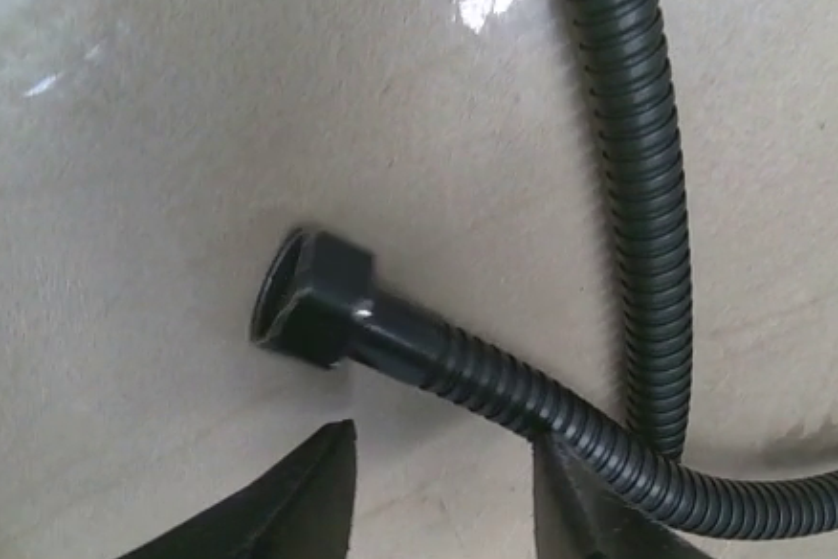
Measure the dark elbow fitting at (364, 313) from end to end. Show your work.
Actual span ≈ 3.4 cm
Edge pixels: (265, 280), (445, 340)
Span in the image = √((445 − 265)² + (340 − 280)²) = 190 px
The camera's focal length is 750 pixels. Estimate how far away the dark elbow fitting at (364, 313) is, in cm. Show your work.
Depth = focal length × actual span ÷ span in the image = 750 × 3.4 ÷ 190 = 13.4 cm
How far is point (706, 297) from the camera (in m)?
0.162
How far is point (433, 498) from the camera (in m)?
0.178
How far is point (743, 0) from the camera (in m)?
0.126
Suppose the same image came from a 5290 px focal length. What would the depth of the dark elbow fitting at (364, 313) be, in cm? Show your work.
Depth = focal length × actual span ÷ span in the image = 5290 × 3.4 ÷ 190 = 94.7 cm
